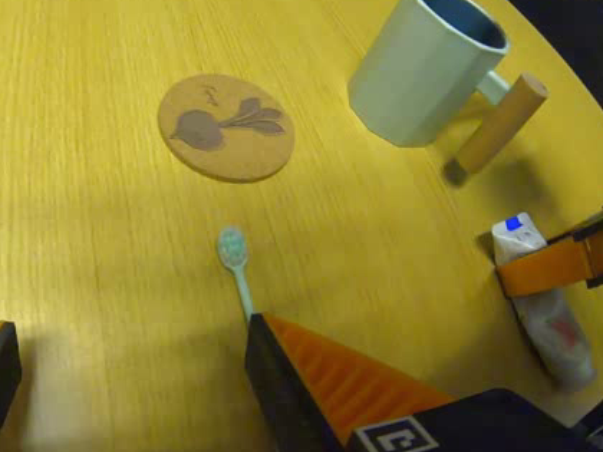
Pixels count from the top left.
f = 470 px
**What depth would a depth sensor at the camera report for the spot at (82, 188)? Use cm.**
19.2 cm

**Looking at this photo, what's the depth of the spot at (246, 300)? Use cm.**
20.1 cm

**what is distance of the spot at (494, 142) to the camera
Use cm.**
26.4 cm

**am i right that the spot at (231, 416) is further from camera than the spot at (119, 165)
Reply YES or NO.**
NO

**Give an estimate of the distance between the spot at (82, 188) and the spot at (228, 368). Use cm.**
11.4 cm

